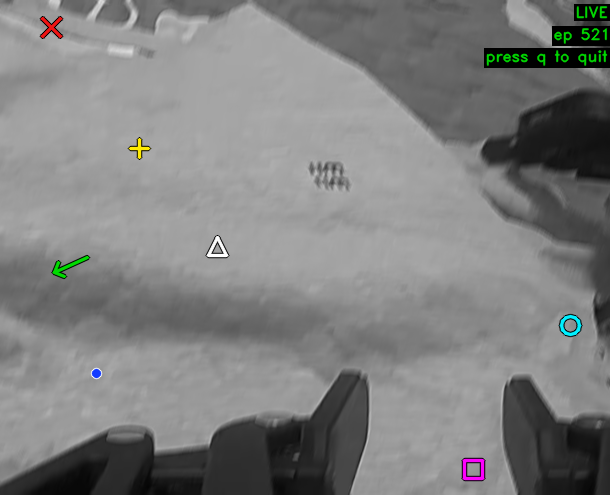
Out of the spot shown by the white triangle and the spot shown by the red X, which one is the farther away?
spot shown by the red X
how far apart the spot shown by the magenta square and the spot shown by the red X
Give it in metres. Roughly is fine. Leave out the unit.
0.34
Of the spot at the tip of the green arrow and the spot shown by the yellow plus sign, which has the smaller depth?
spot at the tip of the green arrow
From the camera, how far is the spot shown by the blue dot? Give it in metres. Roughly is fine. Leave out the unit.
0.23
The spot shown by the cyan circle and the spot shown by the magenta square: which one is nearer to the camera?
spot shown by the magenta square
